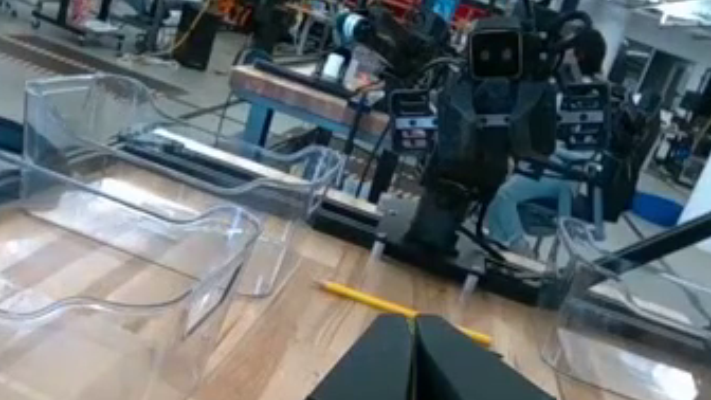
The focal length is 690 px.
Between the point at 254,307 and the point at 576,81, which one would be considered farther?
the point at 576,81

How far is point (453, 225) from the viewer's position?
0.753m

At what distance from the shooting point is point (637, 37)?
4494 millimetres

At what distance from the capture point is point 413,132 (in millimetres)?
725

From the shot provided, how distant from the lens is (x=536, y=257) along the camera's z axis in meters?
0.769

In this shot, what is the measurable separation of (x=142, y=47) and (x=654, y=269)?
4436mm

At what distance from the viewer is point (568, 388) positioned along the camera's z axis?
57.3cm

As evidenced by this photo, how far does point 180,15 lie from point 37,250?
4.461 meters

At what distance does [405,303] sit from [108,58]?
4320 mm

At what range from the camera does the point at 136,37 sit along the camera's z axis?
15.539 feet

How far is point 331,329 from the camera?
0.547m

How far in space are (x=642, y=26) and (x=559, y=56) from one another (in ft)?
14.177

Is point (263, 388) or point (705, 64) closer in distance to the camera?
point (263, 388)

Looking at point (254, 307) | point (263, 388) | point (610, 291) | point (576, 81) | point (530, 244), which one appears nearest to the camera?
point (263, 388)

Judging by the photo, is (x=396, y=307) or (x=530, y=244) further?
(x=530, y=244)

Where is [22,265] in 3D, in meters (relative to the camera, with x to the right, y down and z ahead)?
(-0.239, 0.047, 0.489)

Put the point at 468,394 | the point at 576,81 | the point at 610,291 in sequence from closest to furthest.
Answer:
the point at 468,394, the point at 576,81, the point at 610,291

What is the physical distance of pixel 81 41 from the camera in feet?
15.458

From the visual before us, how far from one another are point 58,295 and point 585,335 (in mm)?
507

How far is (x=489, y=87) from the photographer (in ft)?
2.092

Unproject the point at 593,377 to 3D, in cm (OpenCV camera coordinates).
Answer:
(21.5, 16.1, 61.0)

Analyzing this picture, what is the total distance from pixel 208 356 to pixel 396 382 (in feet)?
1.305

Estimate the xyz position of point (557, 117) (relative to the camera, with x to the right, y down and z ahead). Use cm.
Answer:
(18.0, -7.3, 61.3)
